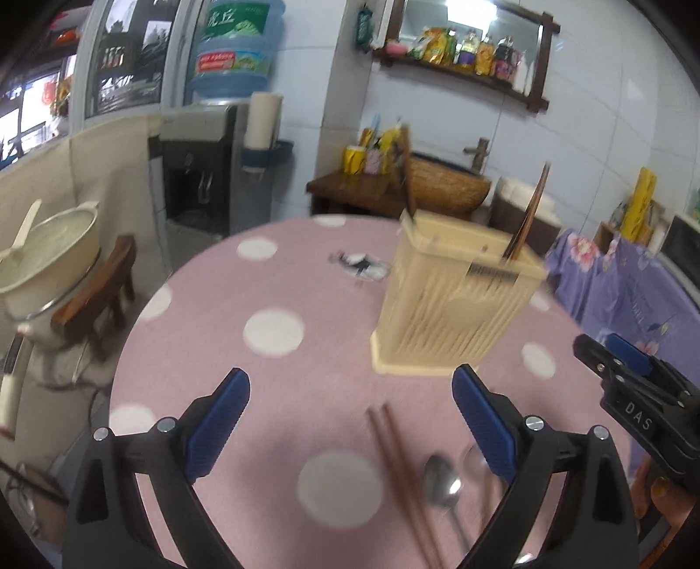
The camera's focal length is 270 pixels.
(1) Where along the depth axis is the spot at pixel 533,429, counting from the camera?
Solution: Along the camera's viewing axis, the spot at pixel 533,429 is 0.061 m out.
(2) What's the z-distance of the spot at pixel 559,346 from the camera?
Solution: From where the picture was taken, the spot at pixel 559,346 is about 0.364 m away.
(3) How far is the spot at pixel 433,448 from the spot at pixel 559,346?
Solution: The 3D distance between the spot at pixel 433,448 and the spot at pixel 559,346 comes to 0.334 m.
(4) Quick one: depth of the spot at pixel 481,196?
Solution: The depth at the spot at pixel 481,196 is 0.760 m.
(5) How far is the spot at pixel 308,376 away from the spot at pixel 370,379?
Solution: Straight-line distance, the spot at pixel 308,376 to the spot at pixel 370,379: 0.065 m.
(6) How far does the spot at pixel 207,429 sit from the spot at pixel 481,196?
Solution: The distance separating the spot at pixel 481,196 and the spot at pixel 207,429 is roughly 0.909 m.
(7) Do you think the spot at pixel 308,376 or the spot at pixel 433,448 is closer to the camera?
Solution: Of the spot at pixel 308,376 and the spot at pixel 433,448, nearest the camera position is the spot at pixel 433,448.
